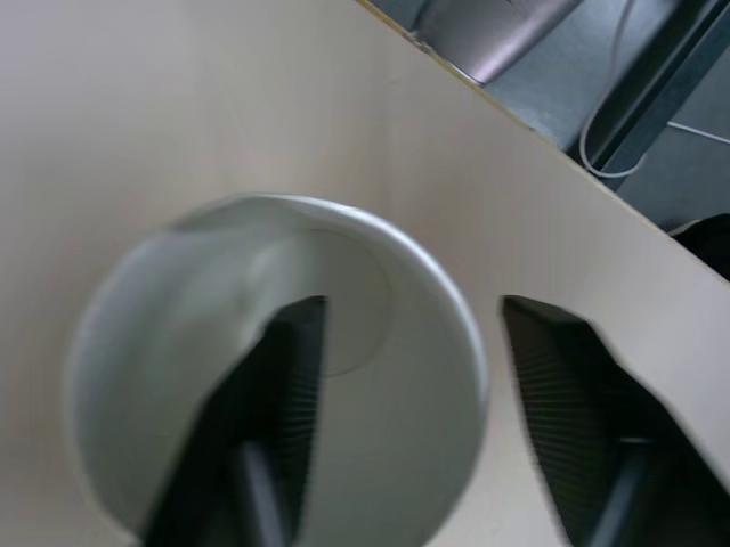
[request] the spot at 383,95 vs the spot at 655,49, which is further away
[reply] spot at 655,49
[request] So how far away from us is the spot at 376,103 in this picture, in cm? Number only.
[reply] 17.1
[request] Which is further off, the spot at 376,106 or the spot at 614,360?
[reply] spot at 376,106
